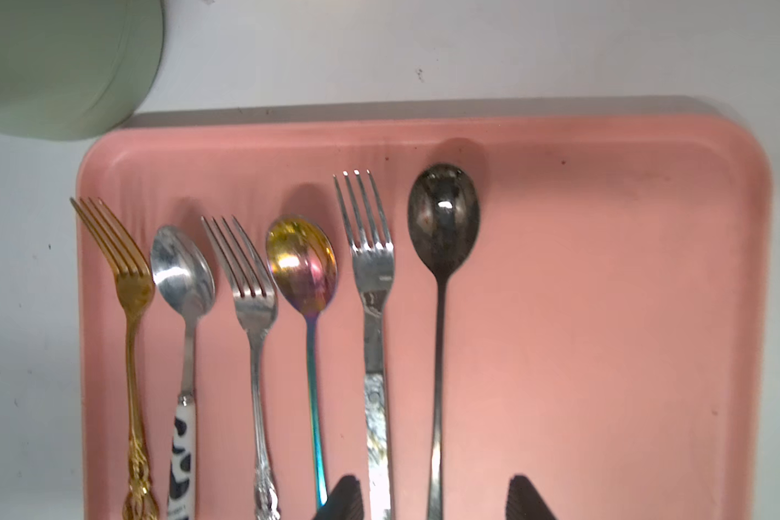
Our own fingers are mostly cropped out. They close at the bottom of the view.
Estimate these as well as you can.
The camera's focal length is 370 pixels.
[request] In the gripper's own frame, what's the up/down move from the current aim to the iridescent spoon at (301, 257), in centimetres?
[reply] Up by 1.1 cm
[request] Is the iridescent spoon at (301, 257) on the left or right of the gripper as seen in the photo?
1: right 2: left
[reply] 2
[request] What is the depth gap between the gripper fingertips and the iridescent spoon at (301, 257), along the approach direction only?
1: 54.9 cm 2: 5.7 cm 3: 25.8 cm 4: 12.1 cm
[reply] 4
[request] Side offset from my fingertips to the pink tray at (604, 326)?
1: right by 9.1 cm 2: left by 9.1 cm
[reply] 1
